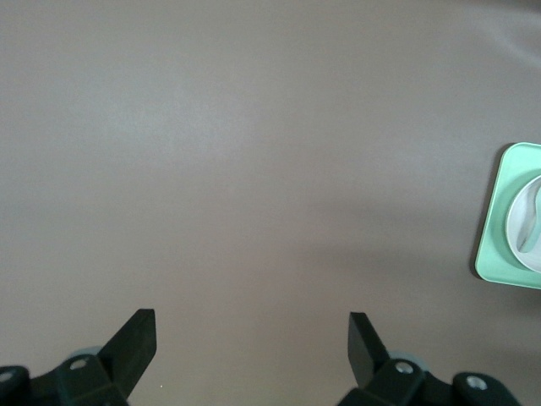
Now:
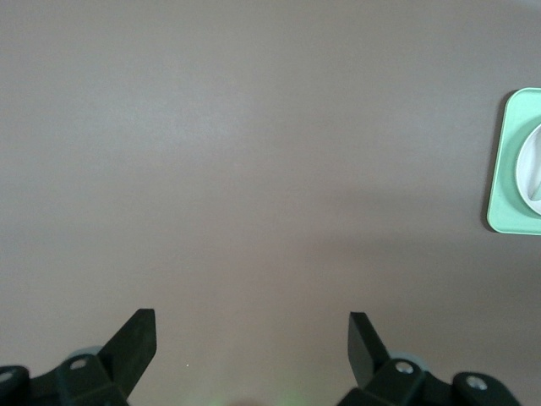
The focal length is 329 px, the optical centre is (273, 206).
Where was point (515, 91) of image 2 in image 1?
[512, 144]
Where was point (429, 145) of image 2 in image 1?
[425, 188]
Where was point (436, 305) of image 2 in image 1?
[418, 347]
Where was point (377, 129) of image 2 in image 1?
[375, 167]
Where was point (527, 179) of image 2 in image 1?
[517, 231]
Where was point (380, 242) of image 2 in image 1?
[368, 279]
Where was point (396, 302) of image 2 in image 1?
hidden
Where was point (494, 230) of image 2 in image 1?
[480, 277]
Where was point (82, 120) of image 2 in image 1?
[80, 128]
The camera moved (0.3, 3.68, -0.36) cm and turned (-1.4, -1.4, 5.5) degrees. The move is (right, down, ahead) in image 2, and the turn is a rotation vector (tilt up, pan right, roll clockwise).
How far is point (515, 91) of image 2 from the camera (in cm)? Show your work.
Match in image 1: (512, 144)
Lens distortion: small
Without the rotation = (512, 144) rotated by (1.4, 1.4, -5.5) degrees = (518, 111)
Parallax in y = 111 − 91 = 20 px
Pixels from centre = 111 − 206 = -95 px
Depth = (focal length × move down − pixels from centre × move ahead) ÷ parallax = (329 × 3.68 − (-95) × (-0.36)) ÷ 20 = (1210.72 − 34.2) ÷ 20 = 1176.52 ÷ 20 = 58.8 cm
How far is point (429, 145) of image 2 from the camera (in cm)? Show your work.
Match in image 1: (425, 188)
Lens distortion: small
Without the rotation = (425, 188) rotated by (1.4, 1.4, -5.5) degrees = (432, 165)
Parallax in y = 165 − 145 = 20 px
Pixels from centre = 165 − 206 = -41 px
Depth = (focal length × move down − pixels from centre × move ahead) ÷ parallax = (329 × 3.68 − (-41) × (-0.36)) ÷ 20 = (1210.72 − 14.76) ÷ 20 = 1195.96 ÷ 20 = 59.8 cm
